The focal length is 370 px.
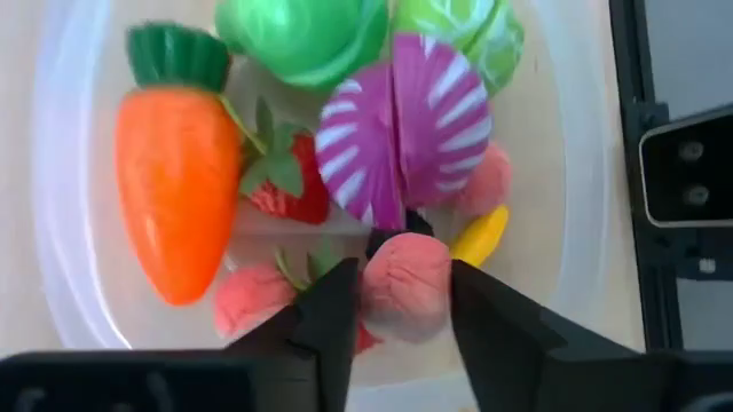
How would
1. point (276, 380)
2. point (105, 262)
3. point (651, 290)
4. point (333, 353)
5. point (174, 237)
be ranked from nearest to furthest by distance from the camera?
point (276, 380), point (333, 353), point (174, 237), point (105, 262), point (651, 290)

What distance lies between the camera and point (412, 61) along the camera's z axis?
10.7 cm

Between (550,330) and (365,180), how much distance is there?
0.06m

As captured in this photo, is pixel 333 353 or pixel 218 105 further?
pixel 218 105

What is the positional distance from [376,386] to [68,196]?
0.480 ft

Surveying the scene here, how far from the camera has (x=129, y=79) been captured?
150 millimetres

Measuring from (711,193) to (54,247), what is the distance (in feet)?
0.84

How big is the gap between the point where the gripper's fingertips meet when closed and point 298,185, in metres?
0.04

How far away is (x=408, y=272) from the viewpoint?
0.10 metres

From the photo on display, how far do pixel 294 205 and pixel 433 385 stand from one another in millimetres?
102

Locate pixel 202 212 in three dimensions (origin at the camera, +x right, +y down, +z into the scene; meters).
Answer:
(-0.052, 0.001, 0.115)

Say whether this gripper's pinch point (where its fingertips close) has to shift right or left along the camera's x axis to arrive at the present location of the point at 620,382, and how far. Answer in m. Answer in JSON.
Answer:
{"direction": "right", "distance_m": 0.019}

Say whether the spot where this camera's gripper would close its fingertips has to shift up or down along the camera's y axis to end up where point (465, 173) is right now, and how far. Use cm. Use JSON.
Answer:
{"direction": "up", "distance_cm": 3.0}

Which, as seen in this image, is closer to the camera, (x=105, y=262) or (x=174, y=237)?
(x=174, y=237)

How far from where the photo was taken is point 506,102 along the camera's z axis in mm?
173

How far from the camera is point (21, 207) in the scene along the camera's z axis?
0.465 ft

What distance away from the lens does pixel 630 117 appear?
18.2cm

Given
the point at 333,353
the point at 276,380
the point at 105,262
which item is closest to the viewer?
the point at 276,380

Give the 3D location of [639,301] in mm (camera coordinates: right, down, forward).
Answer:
(131, 45, 178)

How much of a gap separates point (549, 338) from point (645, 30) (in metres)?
0.20

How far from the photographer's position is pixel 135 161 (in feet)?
0.35

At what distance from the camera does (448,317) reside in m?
0.10

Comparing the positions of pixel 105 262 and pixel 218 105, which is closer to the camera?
pixel 218 105

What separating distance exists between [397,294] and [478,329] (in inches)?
0.82

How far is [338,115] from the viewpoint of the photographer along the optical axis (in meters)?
0.11

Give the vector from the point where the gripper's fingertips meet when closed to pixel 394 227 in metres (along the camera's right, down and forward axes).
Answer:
(-0.003, -0.014, 0.001)

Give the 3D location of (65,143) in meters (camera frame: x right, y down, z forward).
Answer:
(-0.120, -0.026, 0.145)
